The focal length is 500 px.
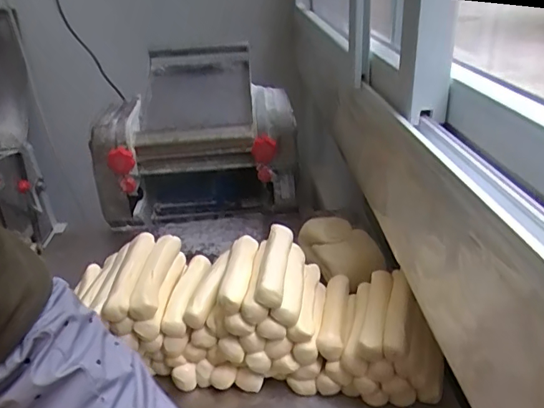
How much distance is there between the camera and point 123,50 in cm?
109.6

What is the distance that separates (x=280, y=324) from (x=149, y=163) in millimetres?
469

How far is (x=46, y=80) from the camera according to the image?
1.273 meters

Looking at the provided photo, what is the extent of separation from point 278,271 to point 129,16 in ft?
2.523

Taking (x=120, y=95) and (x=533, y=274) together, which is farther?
(x=120, y=95)

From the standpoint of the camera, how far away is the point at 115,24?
1.089m

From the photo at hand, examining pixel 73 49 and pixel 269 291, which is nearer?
pixel 269 291

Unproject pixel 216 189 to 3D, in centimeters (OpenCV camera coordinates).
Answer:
(-11.2, -2.8, 100.2)

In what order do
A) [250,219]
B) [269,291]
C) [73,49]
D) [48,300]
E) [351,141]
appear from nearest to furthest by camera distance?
[48,300], [269,291], [351,141], [250,219], [73,49]

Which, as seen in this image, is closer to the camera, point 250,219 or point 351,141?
point 351,141

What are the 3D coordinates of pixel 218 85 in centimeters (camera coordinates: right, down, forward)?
(-11.4, -24.9, 105.0)

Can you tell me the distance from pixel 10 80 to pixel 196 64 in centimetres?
55.2

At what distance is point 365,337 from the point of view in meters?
0.522

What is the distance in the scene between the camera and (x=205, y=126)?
1002 mm

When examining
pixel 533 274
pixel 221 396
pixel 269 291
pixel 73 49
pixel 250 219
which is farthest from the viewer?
pixel 73 49

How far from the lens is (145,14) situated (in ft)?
3.418

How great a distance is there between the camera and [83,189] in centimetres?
132.7

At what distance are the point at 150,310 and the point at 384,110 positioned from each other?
1.187 feet

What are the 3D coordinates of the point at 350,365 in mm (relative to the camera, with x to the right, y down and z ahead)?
(85, 175, 540)

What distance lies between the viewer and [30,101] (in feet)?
4.339

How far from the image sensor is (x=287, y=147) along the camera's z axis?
875 mm

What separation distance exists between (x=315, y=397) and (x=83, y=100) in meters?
0.968

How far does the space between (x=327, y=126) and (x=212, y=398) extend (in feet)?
1.959
